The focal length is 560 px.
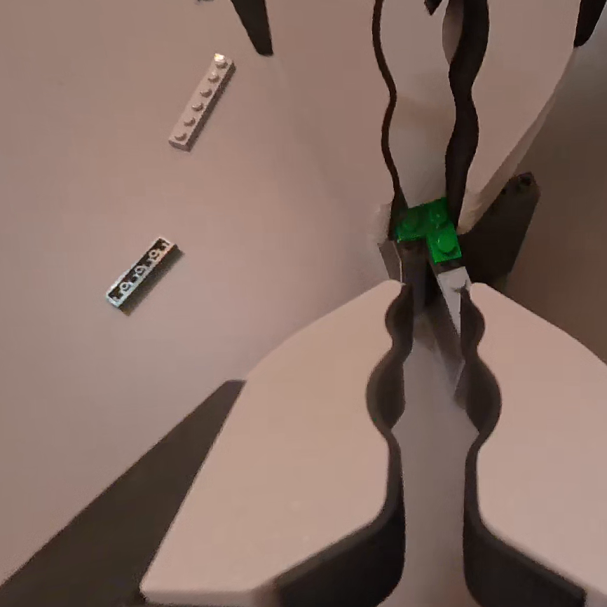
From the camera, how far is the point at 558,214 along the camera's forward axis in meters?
0.221

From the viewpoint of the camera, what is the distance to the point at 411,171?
0.791 feet

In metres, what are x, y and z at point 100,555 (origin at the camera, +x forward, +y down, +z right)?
(0.072, 0.029, -0.022)

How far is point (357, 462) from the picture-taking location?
7.8 centimetres

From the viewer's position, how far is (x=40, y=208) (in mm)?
263

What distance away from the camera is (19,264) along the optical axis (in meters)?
0.255

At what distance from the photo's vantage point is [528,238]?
0.220 metres

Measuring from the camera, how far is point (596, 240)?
21.4cm

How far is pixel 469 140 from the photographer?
0.447 ft

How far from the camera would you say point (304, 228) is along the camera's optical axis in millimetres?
240
